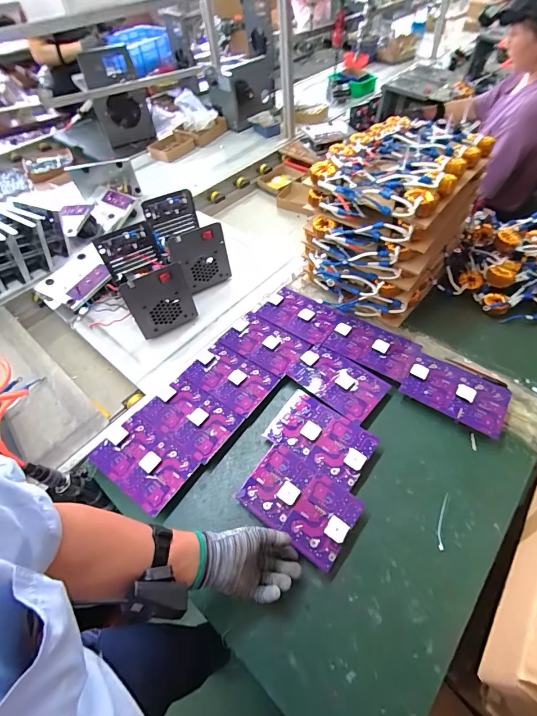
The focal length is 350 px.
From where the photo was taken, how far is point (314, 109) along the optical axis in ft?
5.667

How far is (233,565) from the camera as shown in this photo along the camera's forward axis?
518mm

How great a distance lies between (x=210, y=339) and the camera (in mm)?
890

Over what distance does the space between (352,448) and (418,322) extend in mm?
403

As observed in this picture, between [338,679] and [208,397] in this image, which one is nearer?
[338,679]

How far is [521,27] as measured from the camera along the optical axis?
93.8 centimetres

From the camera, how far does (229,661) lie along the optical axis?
1.048 metres

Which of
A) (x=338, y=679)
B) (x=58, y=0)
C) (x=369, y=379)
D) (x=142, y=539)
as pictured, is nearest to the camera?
(x=142, y=539)

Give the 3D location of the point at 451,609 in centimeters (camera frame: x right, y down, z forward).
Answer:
(28.5, 39.0, 55.0)

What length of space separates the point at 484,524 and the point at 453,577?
4.14 inches

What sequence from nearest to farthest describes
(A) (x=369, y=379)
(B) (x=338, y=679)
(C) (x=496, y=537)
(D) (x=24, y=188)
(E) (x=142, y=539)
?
1. (E) (x=142, y=539)
2. (B) (x=338, y=679)
3. (C) (x=496, y=537)
4. (A) (x=369, y=379)
5. (D) (x=24, y=188)

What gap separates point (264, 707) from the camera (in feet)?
3.288

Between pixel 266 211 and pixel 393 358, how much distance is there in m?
0.931

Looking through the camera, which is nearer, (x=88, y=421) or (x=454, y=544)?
(x=454, y=544)

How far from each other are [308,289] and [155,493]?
637 millimetres

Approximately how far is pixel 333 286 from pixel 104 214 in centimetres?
87.1

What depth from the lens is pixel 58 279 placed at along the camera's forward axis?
3.370ft

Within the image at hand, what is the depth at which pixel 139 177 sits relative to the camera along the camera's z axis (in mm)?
1599

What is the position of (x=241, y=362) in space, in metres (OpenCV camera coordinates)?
(-0.061, 0.008, 0.824)

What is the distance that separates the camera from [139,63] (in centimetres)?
206.0

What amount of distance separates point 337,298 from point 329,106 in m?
1.485

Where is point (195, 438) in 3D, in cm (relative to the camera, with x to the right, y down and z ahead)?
(-14.6, 16.1, 72.5)

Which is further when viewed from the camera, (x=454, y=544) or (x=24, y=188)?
(x=24, y=188)
